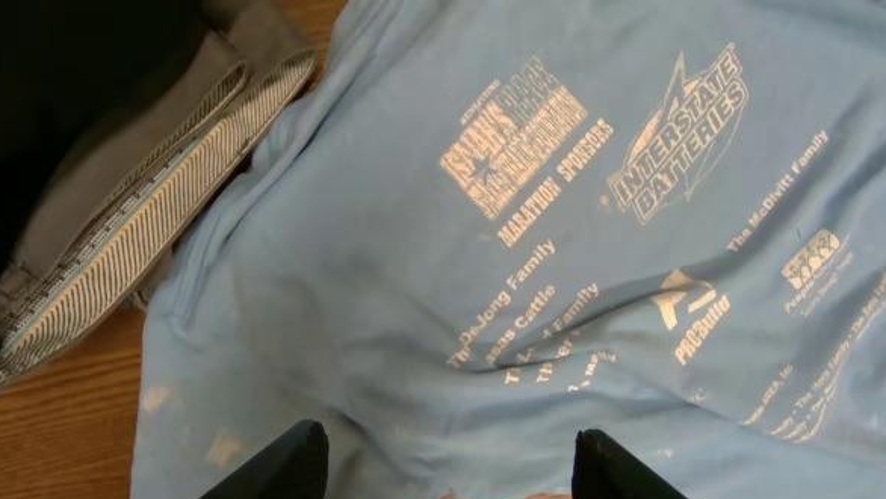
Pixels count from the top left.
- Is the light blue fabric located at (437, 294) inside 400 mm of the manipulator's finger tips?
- yes
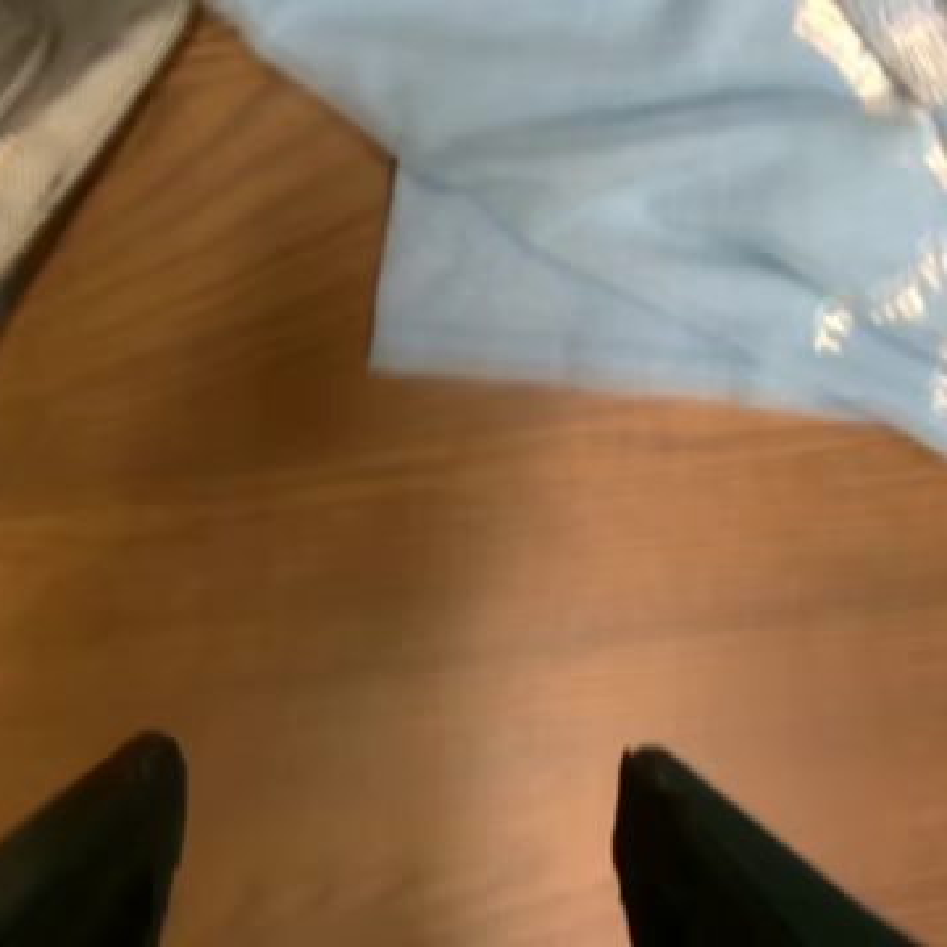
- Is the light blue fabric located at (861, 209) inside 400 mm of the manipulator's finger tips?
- yes
